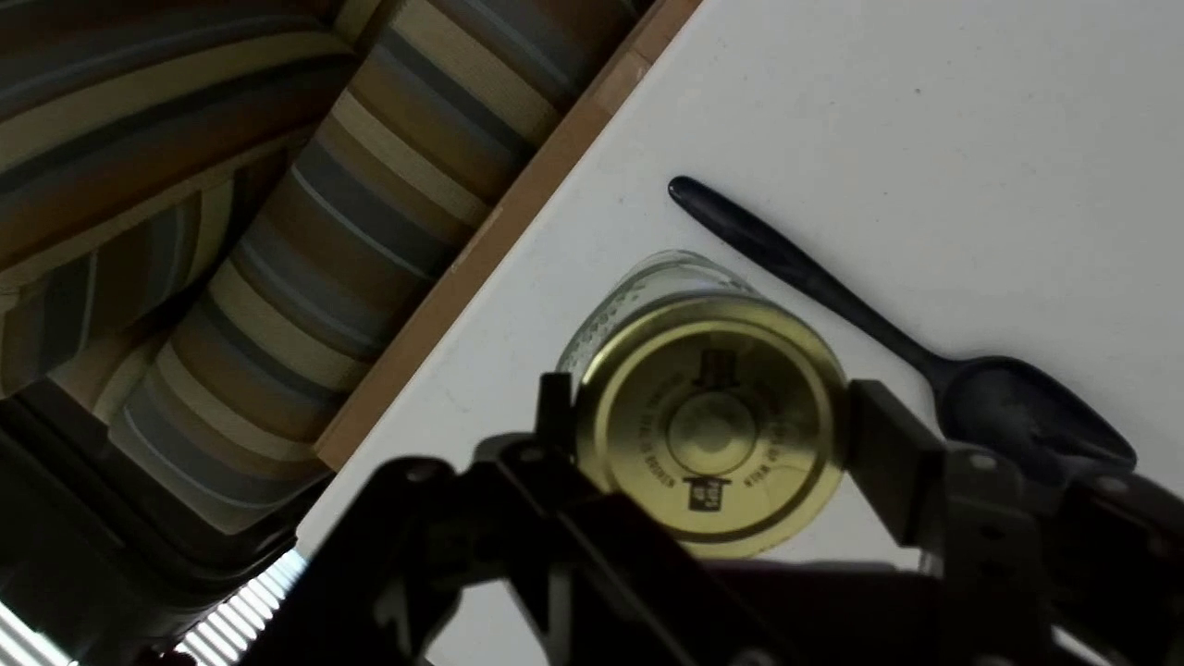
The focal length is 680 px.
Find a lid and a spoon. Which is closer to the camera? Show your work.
Lid: pixel (713, 385), depth ≈ 15.3 cm
Spoon: pixel (1009, 410), depth ≈ 32.4 cm
Depths: 15.3 < 32.4
Closer to the camera: lid
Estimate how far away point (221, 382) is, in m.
0.440
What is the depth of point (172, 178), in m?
0.401
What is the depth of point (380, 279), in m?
0.418
